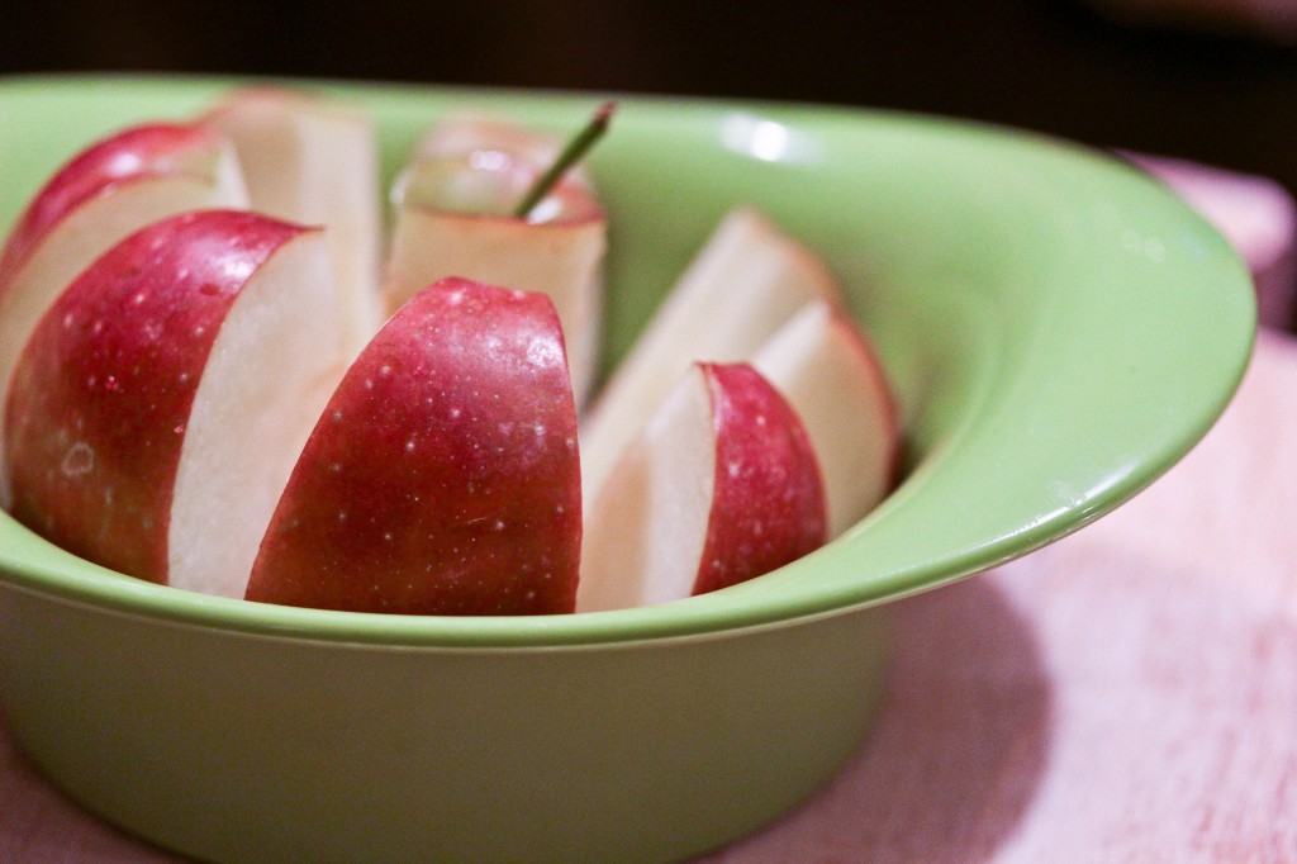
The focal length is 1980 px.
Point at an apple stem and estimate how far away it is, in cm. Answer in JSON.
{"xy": [568, 158], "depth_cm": 33.7}
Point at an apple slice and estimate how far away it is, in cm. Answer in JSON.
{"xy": [438, 469], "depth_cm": 26.8}
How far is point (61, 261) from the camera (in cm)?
31.8
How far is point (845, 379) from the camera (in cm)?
33.6
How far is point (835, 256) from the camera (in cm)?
38.5
